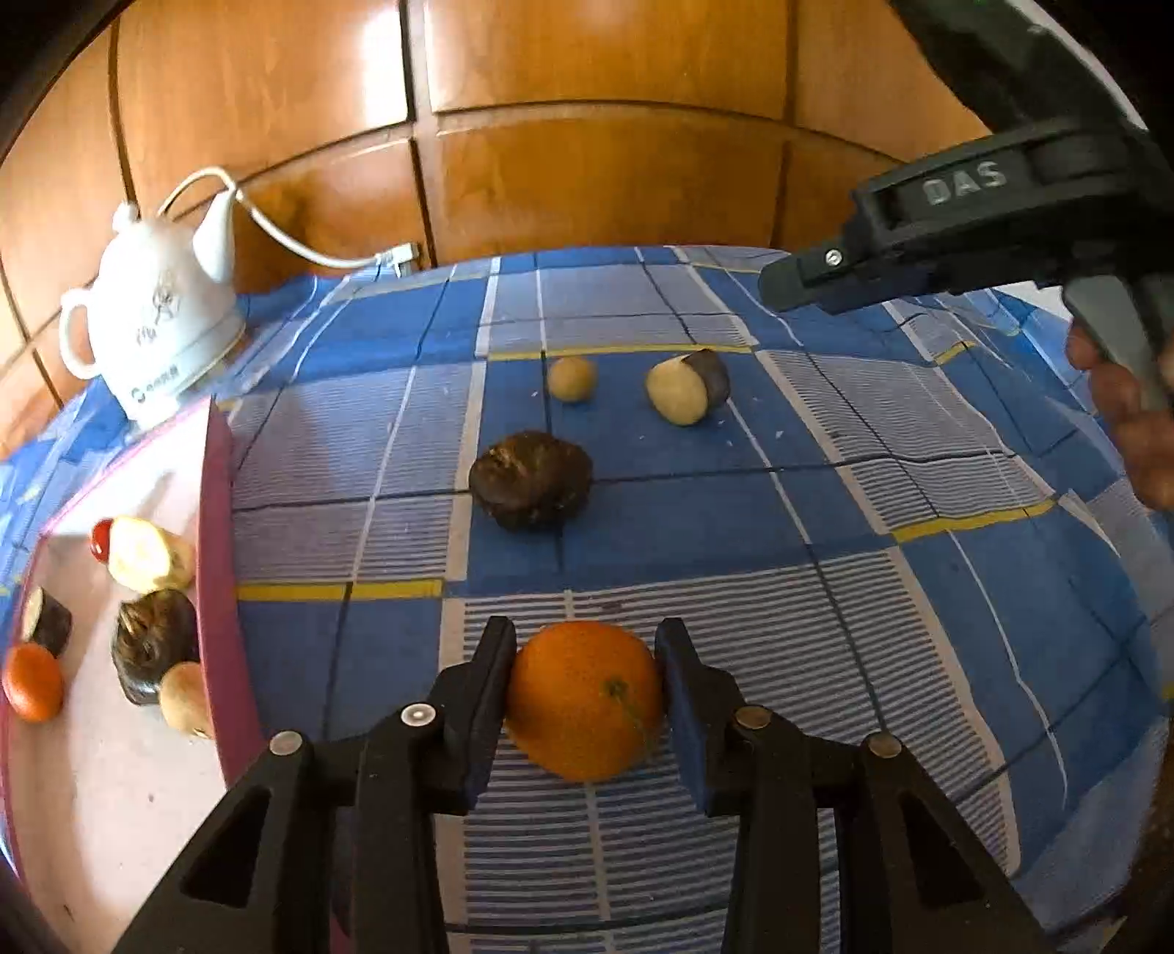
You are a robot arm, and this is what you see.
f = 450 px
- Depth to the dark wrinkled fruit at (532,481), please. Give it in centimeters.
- 15.4 cm
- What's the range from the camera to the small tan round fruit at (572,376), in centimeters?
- 21.4 cm
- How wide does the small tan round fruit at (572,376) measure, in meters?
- 0.025 m
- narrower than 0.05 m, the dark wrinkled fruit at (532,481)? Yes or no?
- Yes
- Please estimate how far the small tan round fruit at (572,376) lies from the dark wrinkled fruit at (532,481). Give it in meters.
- 0.082 m
